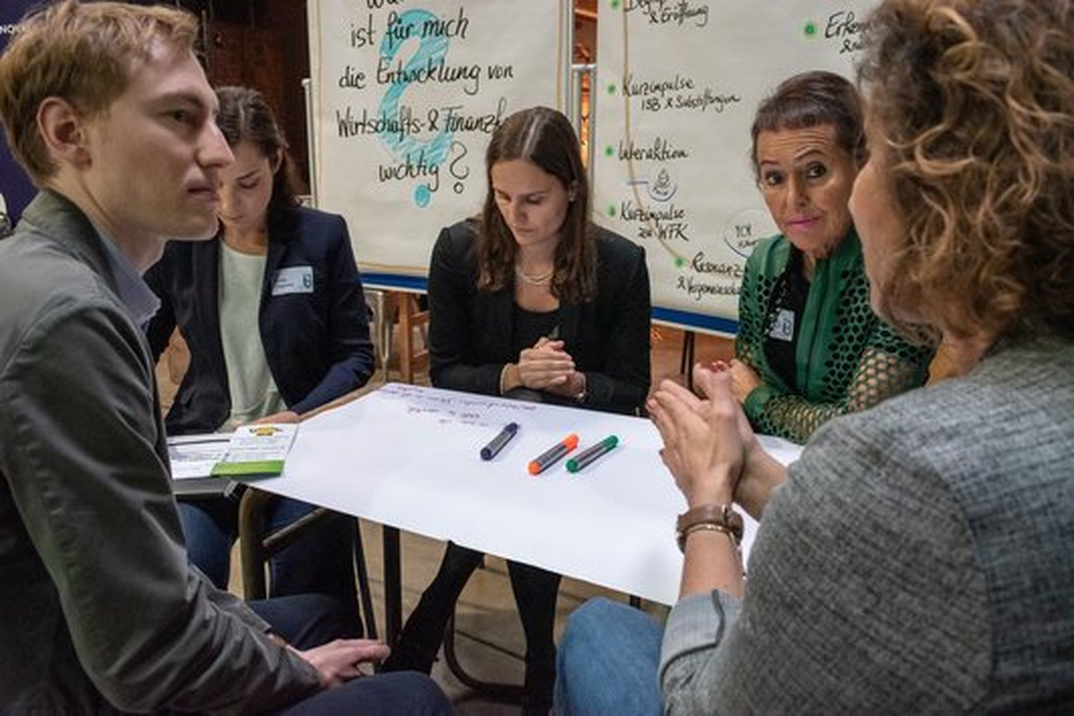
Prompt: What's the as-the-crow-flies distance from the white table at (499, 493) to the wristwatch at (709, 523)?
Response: 36.6 cm

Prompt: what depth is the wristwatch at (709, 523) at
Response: 111.8 cm

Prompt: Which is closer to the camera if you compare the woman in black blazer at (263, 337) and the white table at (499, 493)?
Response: the white table

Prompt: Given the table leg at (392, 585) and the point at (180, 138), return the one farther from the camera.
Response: the table leg at (392, 585)

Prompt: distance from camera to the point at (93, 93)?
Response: 117.3 cm

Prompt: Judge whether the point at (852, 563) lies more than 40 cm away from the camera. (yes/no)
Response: yes

